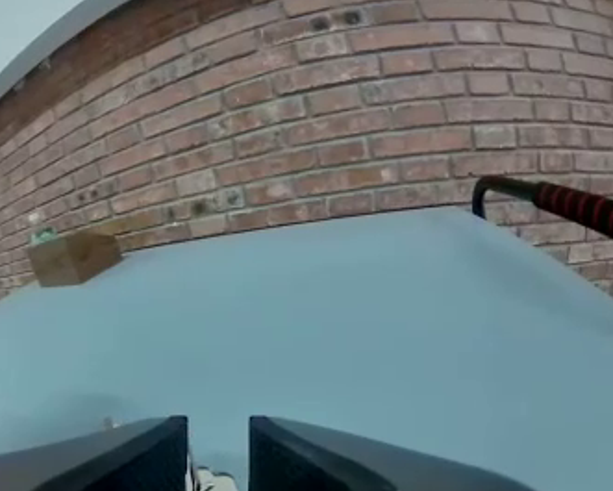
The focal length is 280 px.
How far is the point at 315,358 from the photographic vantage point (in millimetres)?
221

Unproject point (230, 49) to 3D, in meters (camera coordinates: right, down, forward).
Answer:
(-0.144, -0.461, 0.575)

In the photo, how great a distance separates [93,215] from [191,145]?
404 mm

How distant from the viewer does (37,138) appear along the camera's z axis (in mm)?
616

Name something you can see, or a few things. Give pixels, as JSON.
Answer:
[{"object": "curved red-and-black handle", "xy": [578, 208]}]

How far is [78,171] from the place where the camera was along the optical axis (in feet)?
2.143

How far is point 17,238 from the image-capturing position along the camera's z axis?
71.8 cm

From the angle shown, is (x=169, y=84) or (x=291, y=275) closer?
(x=291, y=275)

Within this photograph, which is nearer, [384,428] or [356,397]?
[384,428]

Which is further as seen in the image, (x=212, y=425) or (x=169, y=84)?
(x=169, y=84)

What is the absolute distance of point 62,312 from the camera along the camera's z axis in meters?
0.350

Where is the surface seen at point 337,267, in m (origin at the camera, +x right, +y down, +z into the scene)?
(0.044, 0.030, 0.397)

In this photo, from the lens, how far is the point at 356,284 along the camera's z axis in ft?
1.129

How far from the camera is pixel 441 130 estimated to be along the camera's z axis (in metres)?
0.619

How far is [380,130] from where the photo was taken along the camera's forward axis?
62.5cm

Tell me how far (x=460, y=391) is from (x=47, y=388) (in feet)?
1.203

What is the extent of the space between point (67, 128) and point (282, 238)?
738mm

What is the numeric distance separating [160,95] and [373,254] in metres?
0.624
